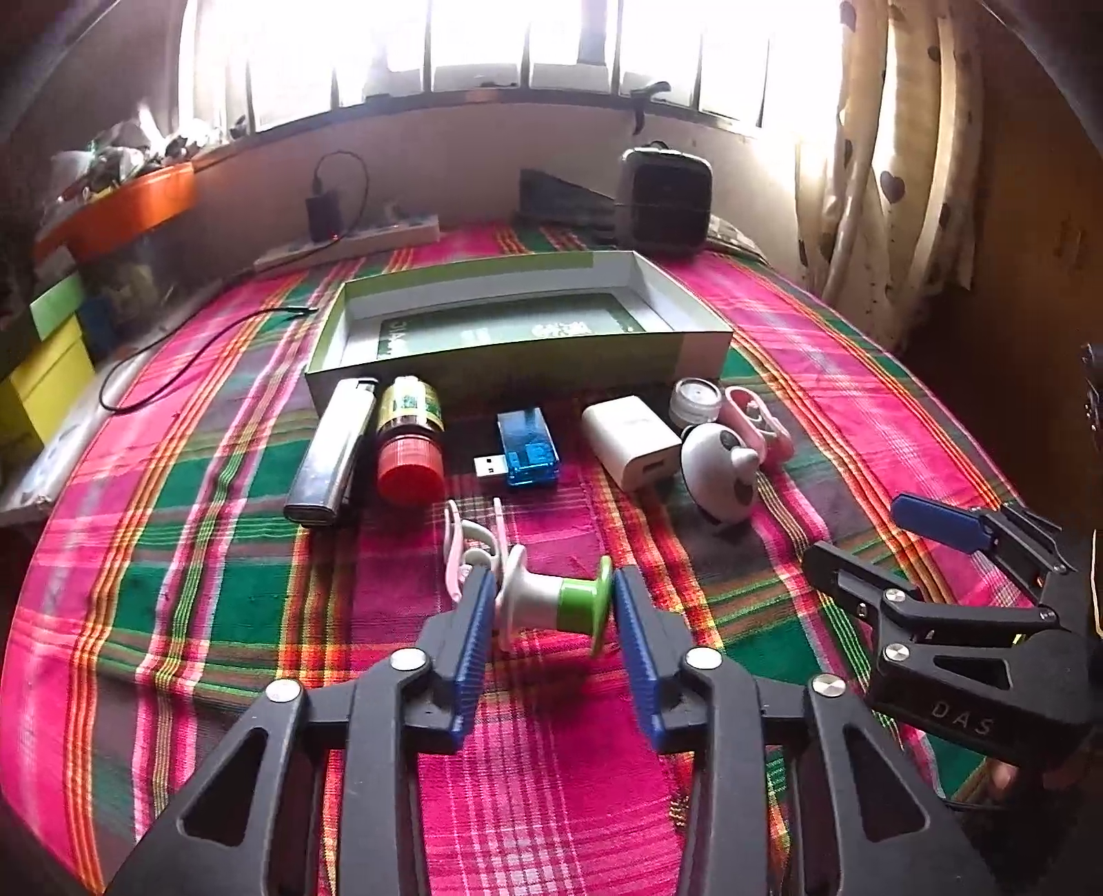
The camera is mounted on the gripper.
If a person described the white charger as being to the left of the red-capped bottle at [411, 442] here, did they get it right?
no
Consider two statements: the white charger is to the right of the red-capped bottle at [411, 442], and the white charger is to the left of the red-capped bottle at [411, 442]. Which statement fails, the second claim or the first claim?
the second claim
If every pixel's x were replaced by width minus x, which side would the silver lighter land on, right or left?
right
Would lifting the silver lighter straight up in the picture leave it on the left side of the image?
yes
